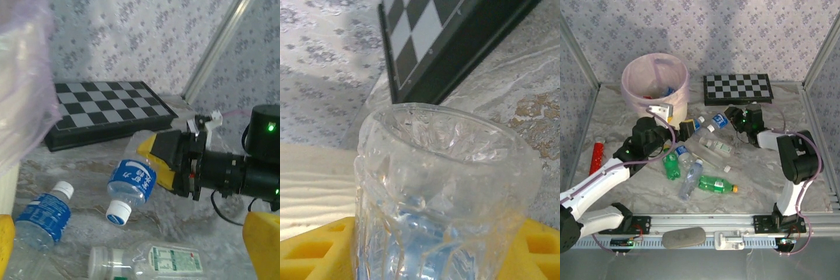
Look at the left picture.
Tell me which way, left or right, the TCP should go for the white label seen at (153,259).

right

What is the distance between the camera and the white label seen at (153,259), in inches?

11.9

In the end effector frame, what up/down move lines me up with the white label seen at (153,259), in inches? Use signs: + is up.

-7.9

